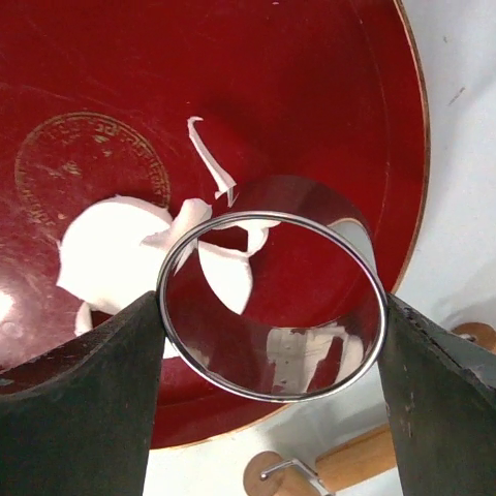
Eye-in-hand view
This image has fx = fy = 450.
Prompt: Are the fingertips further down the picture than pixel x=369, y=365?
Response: no

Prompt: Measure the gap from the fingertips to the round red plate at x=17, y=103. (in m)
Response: 0.146m

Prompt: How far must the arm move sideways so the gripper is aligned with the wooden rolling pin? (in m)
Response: 0.053m to the right

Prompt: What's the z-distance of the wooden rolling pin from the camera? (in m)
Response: 0.273m

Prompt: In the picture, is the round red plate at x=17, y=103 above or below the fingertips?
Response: above

